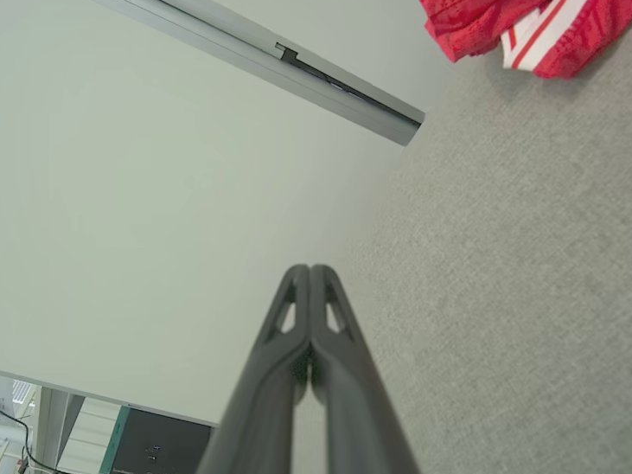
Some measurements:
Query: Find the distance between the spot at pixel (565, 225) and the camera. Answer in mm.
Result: 198
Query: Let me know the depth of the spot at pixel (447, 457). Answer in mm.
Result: 211
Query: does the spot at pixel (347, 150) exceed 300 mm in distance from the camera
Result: yes
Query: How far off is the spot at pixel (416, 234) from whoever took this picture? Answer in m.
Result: 0.324
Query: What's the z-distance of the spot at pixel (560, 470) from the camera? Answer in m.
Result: 0.159
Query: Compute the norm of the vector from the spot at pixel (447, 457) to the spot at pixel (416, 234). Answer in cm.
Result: 16.1
